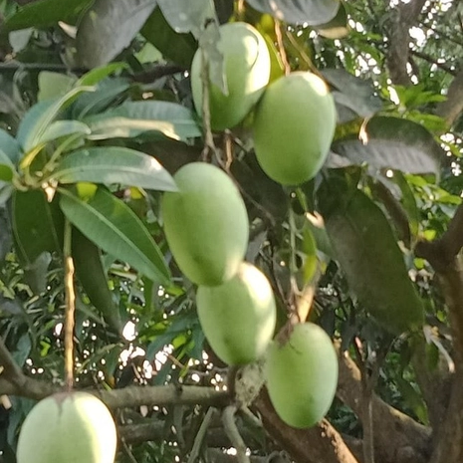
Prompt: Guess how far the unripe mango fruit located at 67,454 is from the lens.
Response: Approximately 99.9 cm

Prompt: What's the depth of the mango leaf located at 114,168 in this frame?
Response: Approximately 91.1 cm

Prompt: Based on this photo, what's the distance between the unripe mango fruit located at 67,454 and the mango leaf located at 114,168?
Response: Approximately 24.8 cm

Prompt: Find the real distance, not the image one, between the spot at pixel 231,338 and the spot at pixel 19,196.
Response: Approximately 23.0 cm

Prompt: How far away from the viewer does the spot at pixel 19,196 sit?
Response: Approximately 97.9 cm

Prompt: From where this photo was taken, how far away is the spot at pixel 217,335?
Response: Approximately 107.4 cm

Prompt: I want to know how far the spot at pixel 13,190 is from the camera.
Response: Approximately 97.3 cm

